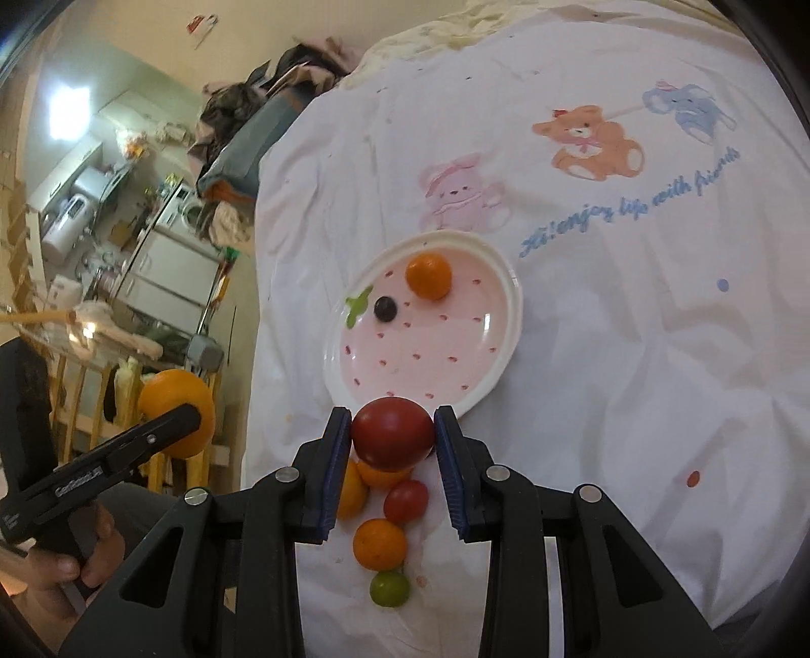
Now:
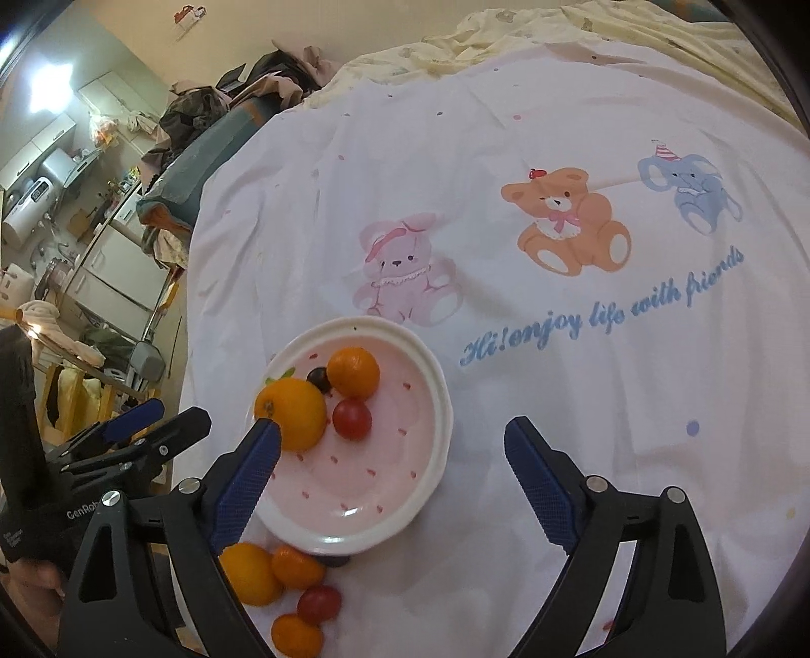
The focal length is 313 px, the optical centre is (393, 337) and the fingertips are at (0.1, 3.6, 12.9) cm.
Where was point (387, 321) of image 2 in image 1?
[454, 231]
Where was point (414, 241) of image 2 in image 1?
[466, 175]
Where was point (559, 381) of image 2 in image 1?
[603, 254]
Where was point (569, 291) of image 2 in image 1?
[599, 191]
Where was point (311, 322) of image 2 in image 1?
[383, 247]
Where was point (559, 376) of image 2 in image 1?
[602, 250]
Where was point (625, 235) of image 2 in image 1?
[638, 149]
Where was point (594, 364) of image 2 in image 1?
[629, 240]
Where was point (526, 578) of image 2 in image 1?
[608, 422]
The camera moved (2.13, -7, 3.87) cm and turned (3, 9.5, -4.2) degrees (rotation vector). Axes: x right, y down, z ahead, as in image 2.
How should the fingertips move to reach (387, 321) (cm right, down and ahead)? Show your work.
Match in image 1: (454, 231)
Lens distortion: too large to triangulate
Depth ≈ 25.7 cm
Right of the camera = (x − centre x) × depth / focal length = (387 − 393) × 25.7 / 313 = -0.5 cm
Down from the camera = (y − centre y) × depth / focal length = (321 − 337) × 25.7 / 313 = -1.3 cm
From the fingertips = (right, down, depth) − fingertips = (-0.5, -1.3, 25.7) − (0.1, 3.6, 12.9) = (-0.6, -4.9, 12.8) cm
Between the fingers? no
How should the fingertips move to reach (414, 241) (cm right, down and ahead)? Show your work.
Match in image 1: (466, 175)
Lens distortion: too large to triangulate
Depth ≈ 30.3 cm
Right of the camera ≈ 2.2 cm
Down from the camera ≈ -9.5 cm
From the fingertips = (right, down, depth) − fingertips = (2.2, -9.5, 30.3) − (0.1, 3.6, 12.9) = (2.1, -13.1, 17.4) cm
Between the fingers? no
